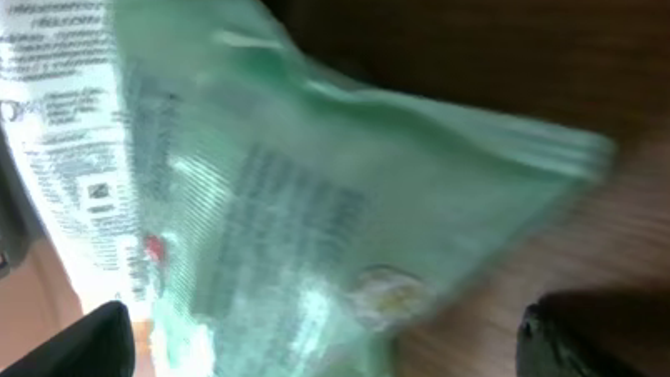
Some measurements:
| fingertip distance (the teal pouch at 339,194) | 3.3 centimeters. |
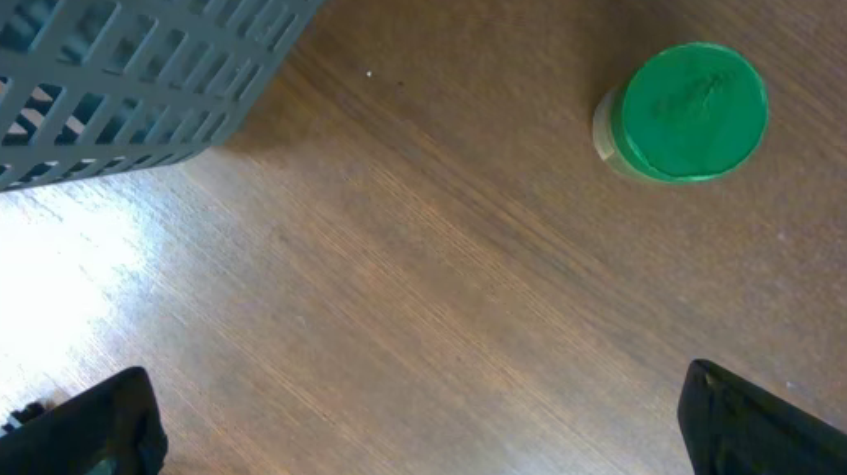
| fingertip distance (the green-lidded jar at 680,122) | 21.3 centimeters. |
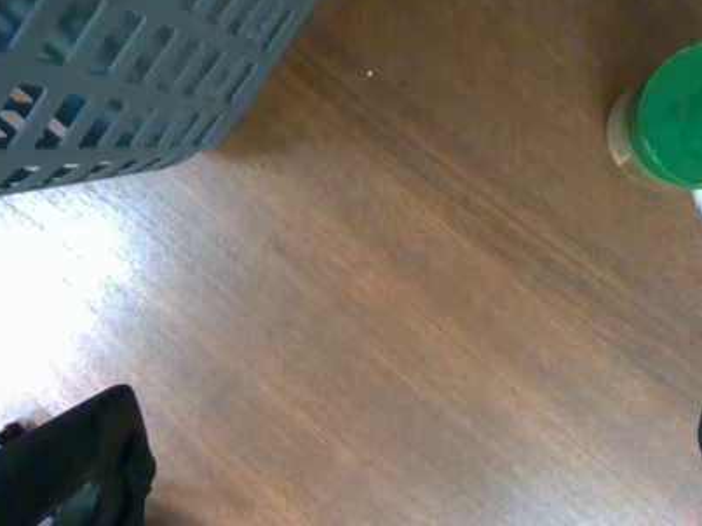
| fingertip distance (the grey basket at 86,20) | 17.4 centimeters. |
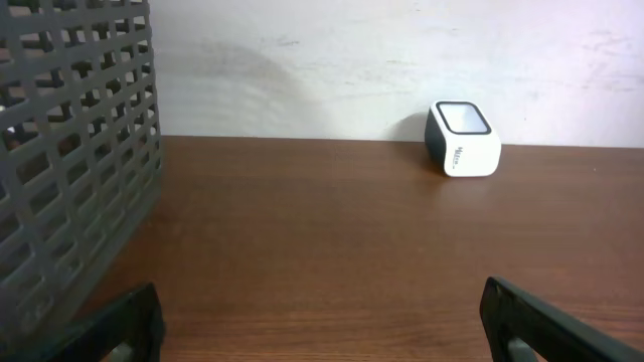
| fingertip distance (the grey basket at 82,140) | 24.4 centimeters. |
